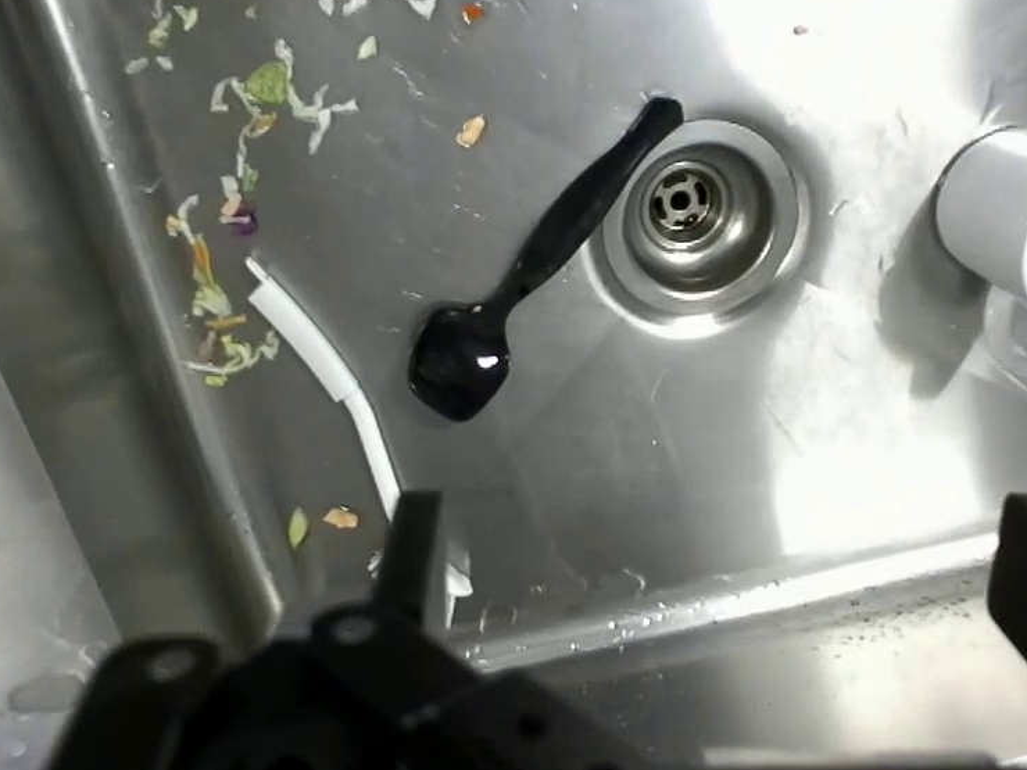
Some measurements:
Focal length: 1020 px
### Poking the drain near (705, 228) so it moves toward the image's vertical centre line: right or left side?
right

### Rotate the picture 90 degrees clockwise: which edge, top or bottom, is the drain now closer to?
bottom

